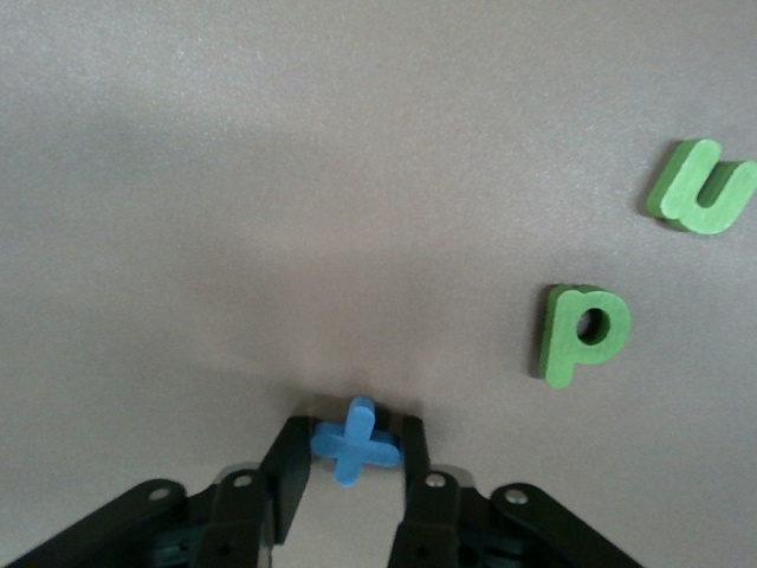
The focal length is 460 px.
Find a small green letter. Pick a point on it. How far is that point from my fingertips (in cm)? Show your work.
Where the fingertips would meet: at (353, 462), depth ≈ 16.4 cm
Small green letter: at (565, 348), depth ≈ 14.1 cm
Ahead = object depth - fingertip depth = 14.1 - 16.4 = -2.3 cm
Right of the fingertips ≈ 6.7 cm
Down from the fingertips ≈ -4.4 cm
Distance = sqrt(ahead^2 + right^2 + down^2) = sqrt((-2.3)^2 + 6.7^2 + (-4.4)^2) = 8.3 cm
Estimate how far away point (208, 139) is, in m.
0.14
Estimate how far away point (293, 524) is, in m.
0.17
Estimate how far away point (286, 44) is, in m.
0.13
